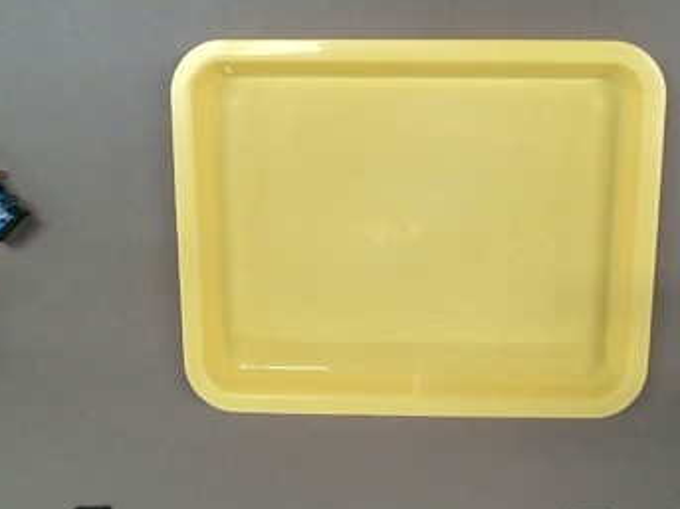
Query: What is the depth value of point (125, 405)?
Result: The camera is 0.612 metres from point (125, 405).
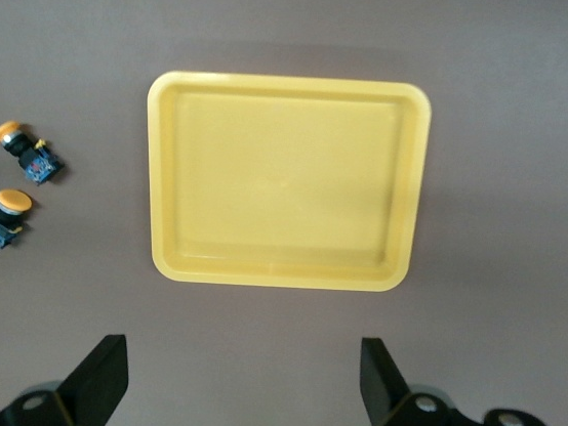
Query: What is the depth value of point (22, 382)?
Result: The camera is 0.602 metres from point (22, 382).
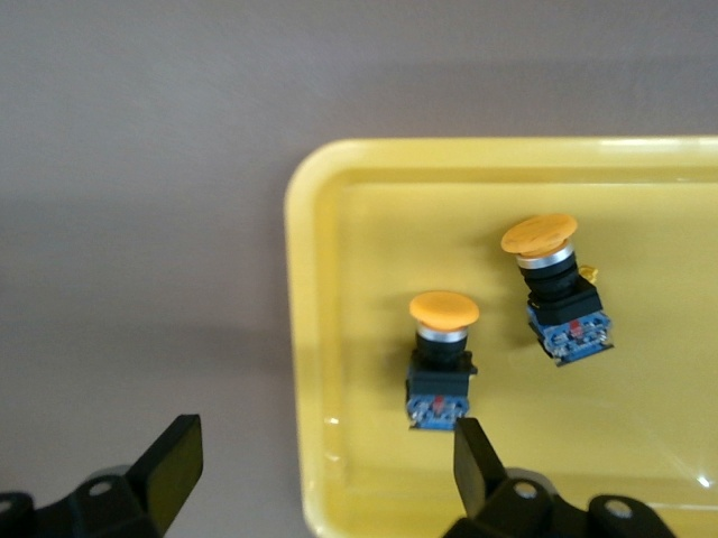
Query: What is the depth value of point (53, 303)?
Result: The camera is 0.285 metres from point (53, 303).
